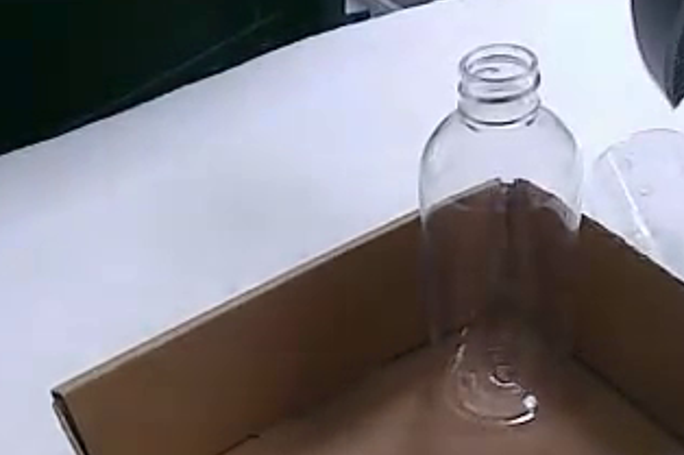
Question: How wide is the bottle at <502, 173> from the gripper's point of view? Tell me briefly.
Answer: The true width of the bottle at <502, 173> is 4.2 cm.

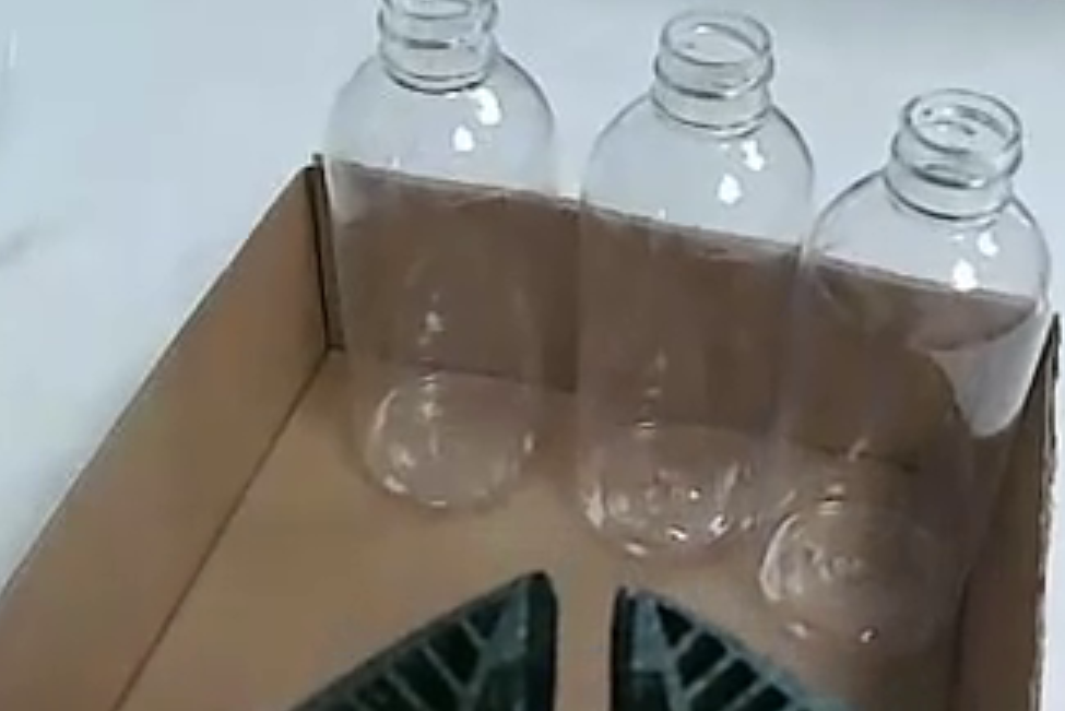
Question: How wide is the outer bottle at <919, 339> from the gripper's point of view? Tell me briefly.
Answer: The true width of the outer bottle at <919, 339> is 4.0 cm.

